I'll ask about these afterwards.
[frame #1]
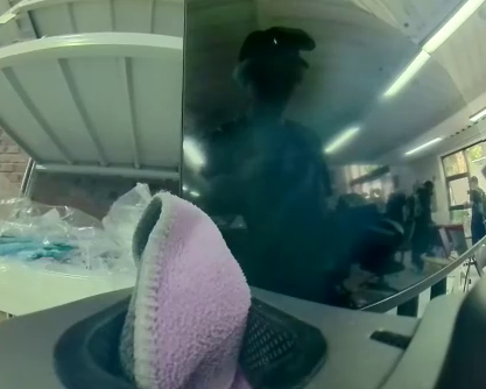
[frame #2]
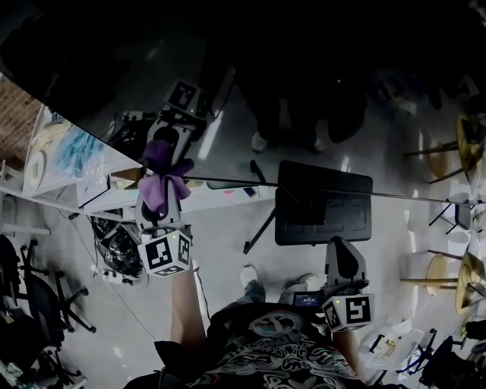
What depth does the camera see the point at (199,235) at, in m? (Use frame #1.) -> 0.079 m.
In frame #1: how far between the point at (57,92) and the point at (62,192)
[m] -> 0.495 m.
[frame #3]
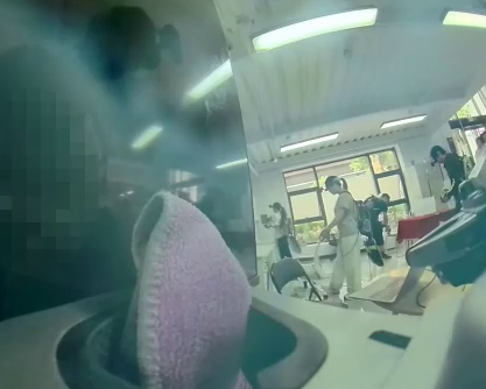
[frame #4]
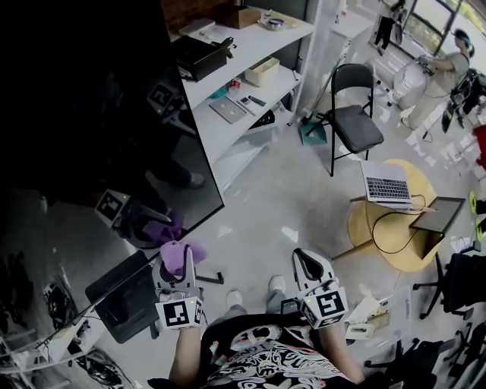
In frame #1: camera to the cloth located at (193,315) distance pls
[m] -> 0.060 m.
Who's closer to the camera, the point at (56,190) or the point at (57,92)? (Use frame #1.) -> The point at (57,92).
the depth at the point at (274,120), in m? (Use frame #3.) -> 3.455 m.
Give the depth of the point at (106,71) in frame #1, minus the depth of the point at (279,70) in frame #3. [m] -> -1.978 m.
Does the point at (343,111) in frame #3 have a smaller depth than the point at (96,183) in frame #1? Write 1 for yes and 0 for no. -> 0
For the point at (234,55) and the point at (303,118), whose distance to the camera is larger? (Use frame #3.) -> The point at (303,118).
